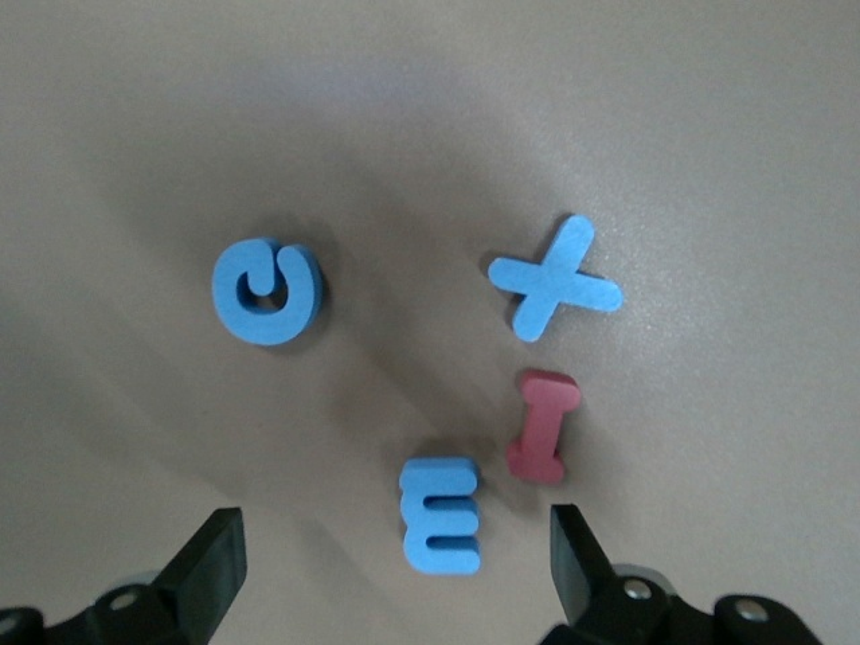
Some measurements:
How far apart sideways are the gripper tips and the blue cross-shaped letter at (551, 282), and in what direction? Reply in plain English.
The TCP must translate sideways to align with the blue cross-shaped letter at (551, 282), by 4.4 centimeters right.
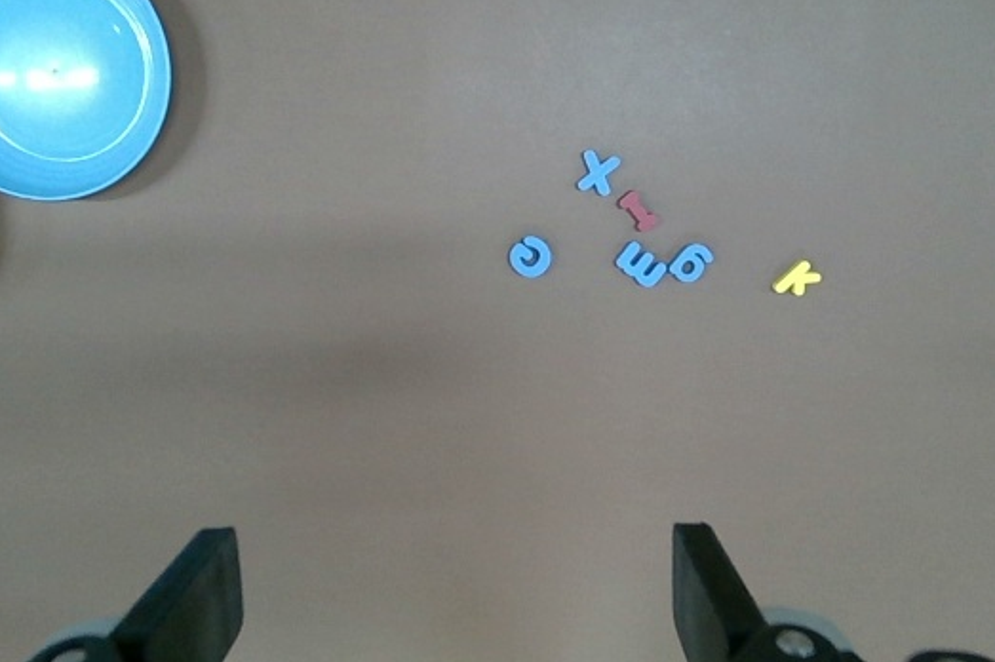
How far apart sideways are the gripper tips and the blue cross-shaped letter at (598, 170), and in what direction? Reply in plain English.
The TCP must translate sideways to align with the blue cross-shaped letter at (598, 170), by 8.6 centimeters right.
